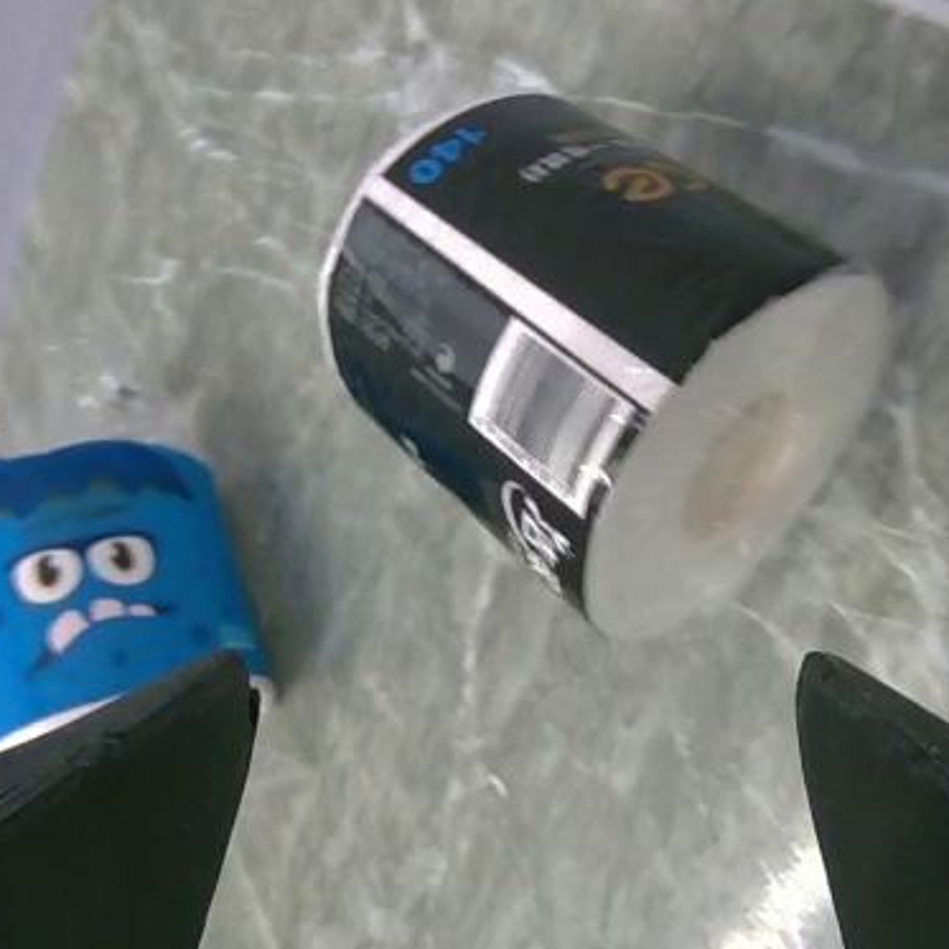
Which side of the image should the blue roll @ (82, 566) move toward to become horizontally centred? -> right
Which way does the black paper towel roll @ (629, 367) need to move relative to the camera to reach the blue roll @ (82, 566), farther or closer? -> farther
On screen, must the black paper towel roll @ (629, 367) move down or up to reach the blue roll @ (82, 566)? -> down
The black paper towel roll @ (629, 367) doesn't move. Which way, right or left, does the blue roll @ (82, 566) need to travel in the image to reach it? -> right
